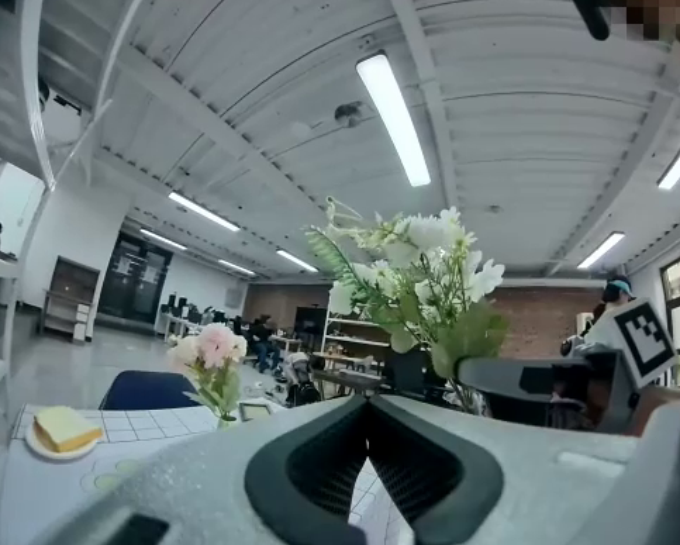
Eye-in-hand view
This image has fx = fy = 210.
Estimate the distance that separates the pink flowers at (209,355) and the white flowers at (421,276). Report lengths in cm. Round it. Just the number. Answer: 37
Estimate the distance that separates the spot at pixel (434,307) and the spot at pixel (494,368). Report lengths in cm. Round it. Just the number. Answer: 10
Estimate the distance that separates the spot at pixel (273,365) and the spot at pixel (169,242). Report lengths in cm. Round it. Just the number. Answer: 381
Estimate the distance that separates the spot at pixel (482,373) and the spot at pixel (404,373). Report lengths in cm. Round it. Just the number. Answer: 220
So how far away from us is the spot at pixel (404,373) in this picture (cm)? Round it. Just the number. Answer: 202
The spot at pixel (273,365) nearer to the lens than the white flowers at (421,276)? True or false? Answer: False
what depth is the pink flowers at (209,355) at
Report lengths in cm. Round it. Just the number. Answer: 34
Work out how far the spot at pixel (349,197) is from the camera's viewpoint. Report lengths in cm. Round it. Just the number. Answer: 297
